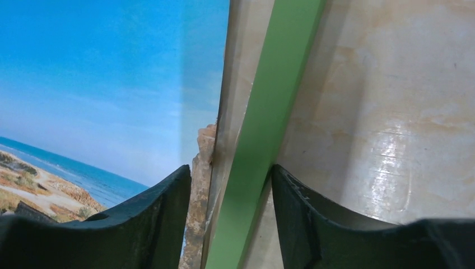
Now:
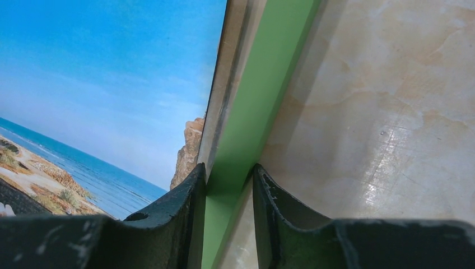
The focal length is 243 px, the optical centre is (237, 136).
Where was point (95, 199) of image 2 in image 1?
hidden
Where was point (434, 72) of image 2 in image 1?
[336, 97]
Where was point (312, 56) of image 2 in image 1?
[240, 94]
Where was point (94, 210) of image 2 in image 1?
hidden
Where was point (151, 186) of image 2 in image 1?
hidden
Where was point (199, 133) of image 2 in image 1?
moved
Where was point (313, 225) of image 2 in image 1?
on the gripper
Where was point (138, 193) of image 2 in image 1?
hidden
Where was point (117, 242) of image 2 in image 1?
on the gripper
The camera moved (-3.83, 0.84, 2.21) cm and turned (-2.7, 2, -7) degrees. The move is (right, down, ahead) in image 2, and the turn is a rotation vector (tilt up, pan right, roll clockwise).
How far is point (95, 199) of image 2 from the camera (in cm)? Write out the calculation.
In image 1: hidden, so can't triangulate
Depth ≈ 22.1 cm
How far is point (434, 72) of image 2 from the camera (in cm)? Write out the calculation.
In image 1: (336, 97)
Lens distortion: small
With the camera's turn undone = (336, 97) rotated by (2.7, -2, 7) degrees = (332, 98)
Shift in x = 332 − 434 = -102 px
Pixels from centre = 332 − 237 = 95 px
Depth = (focal length × move right − pixels from centre × move ahead) ÷ shift = (243 × (-3.83) − 95 × 2.21) ÷ (-102) = (-930.69 − 209.95) ÷ (-102) = -1140.64 ÷ (-102) = 11.2 cm
